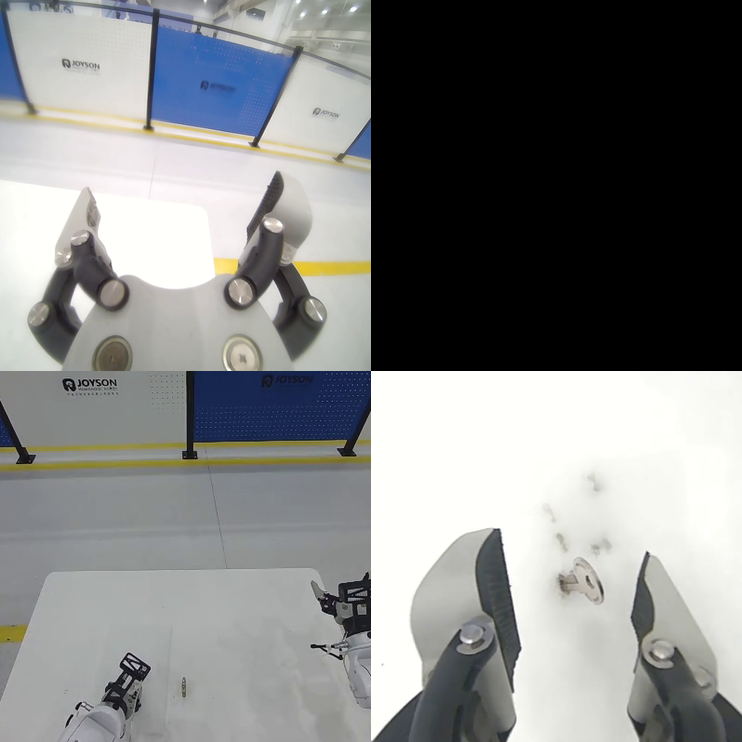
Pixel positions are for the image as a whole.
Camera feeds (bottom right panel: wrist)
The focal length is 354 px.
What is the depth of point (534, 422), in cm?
15.6
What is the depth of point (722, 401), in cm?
13.6
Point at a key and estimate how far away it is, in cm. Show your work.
Location: (581, 579)
Opposite edges: (569, 572), (602, 602)
Size in the image = √((602 - 569)² + (602 - 572)²) = 45 px
True size ≈ 1.9 cm
Distance = focal length × true size / size in the image = 354 × 1.9 / 45 = 14.9 cm
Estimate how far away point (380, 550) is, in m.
0.18
